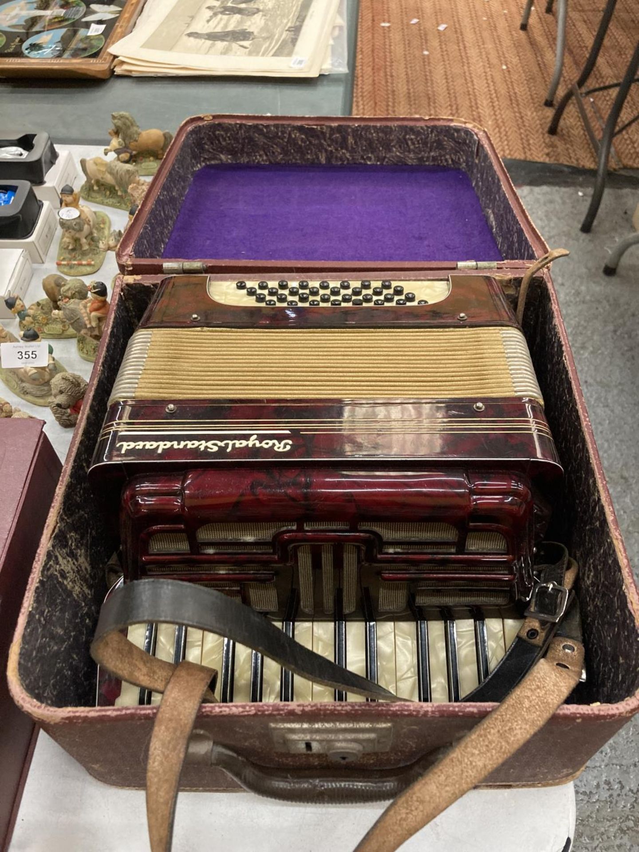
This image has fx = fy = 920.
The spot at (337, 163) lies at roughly 102.9 centimeters from the camera.
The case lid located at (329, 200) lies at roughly 99.0 centimeters from the camera.
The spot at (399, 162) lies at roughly 102.4 centimeters from the camera.
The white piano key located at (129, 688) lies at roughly 68.0 centimeters from the camera.
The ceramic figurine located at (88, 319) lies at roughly 84.4 centimeters from the camera.
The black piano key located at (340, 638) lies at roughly 69.9 centimeters from the camera.
